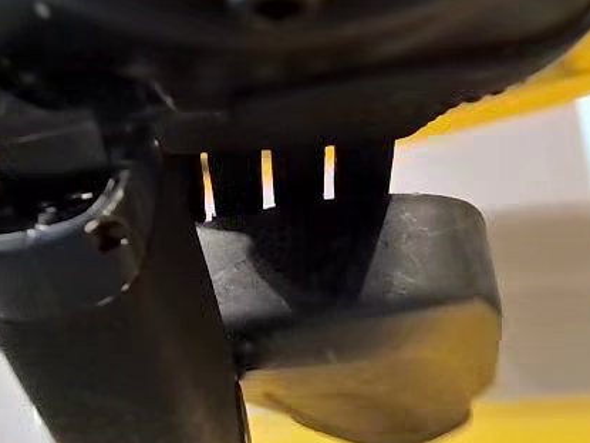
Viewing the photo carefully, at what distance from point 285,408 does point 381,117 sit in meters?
0.09

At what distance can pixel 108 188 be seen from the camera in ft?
0.18

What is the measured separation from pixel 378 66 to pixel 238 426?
0.06 meters

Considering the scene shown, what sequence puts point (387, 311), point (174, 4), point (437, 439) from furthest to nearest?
point (437, 439) > point (387, 311) > point (174, 4)

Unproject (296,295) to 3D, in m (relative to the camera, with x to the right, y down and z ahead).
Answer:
(0.000, 0.015, 0.086)

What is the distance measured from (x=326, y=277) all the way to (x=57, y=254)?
0.165 ft

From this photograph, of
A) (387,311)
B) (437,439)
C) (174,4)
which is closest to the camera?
(174,4)

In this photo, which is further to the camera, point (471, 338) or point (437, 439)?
point (437, 439)

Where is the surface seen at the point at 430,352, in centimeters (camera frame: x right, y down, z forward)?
(2.8, 2.8, 9.2)

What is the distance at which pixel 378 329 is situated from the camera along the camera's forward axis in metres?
0.08

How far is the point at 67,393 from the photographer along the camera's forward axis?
2.39 inches

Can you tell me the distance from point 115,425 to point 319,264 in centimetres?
4.8

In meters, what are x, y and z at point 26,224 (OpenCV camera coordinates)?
(-0.038, 0.000, 0.056)

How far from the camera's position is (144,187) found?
5.7cm

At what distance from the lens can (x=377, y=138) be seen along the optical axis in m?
0.07

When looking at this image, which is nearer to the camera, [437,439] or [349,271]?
[349,271]

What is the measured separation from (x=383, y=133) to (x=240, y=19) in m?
0.03

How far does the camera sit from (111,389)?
0.06 m

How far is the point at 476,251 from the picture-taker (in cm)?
9.5

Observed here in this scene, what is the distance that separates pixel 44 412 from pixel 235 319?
39 millimetres

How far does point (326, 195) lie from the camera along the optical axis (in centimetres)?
11.1

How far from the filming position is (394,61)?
0.05 meters
